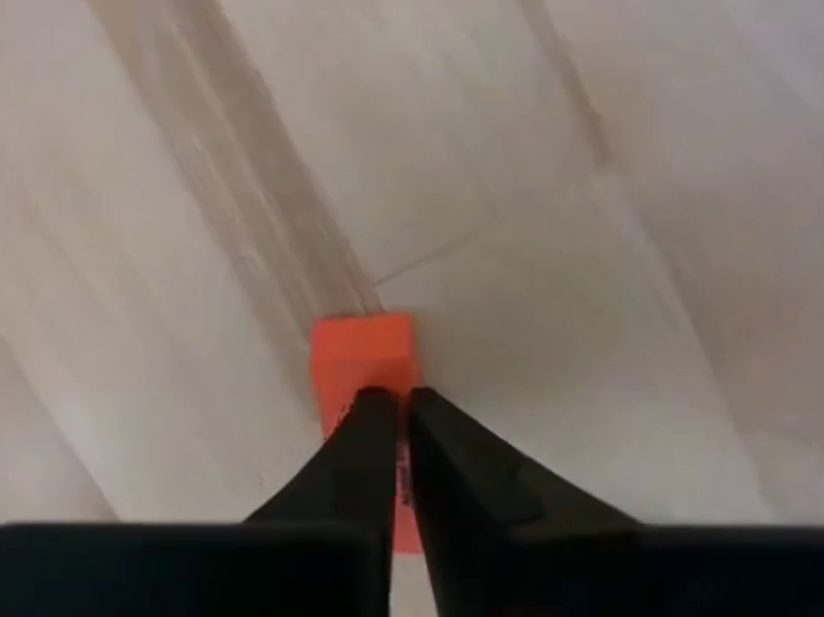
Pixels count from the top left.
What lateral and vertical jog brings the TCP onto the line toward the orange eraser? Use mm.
6 millimetres to the left and 13 millimetres up
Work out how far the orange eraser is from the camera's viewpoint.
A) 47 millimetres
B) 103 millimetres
B
